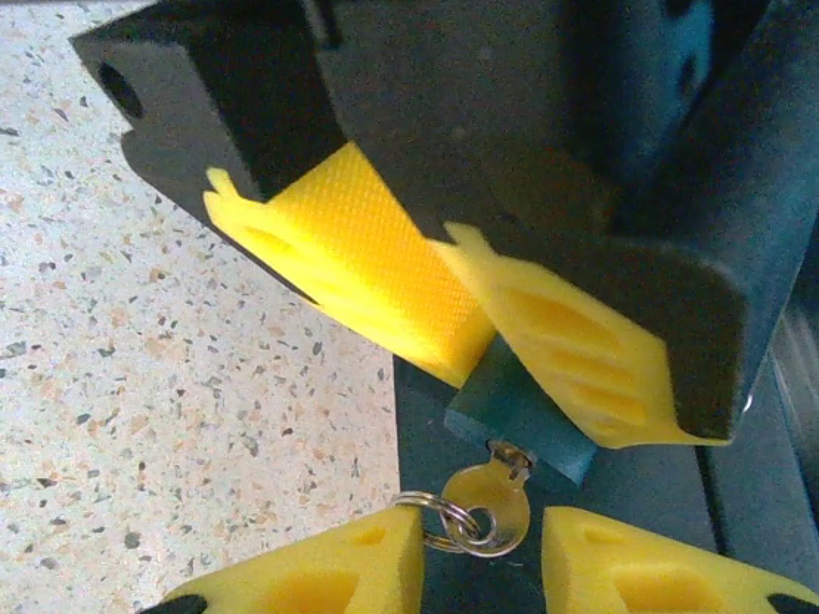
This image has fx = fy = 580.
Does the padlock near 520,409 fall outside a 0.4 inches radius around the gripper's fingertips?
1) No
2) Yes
2
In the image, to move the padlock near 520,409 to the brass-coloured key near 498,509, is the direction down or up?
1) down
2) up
1
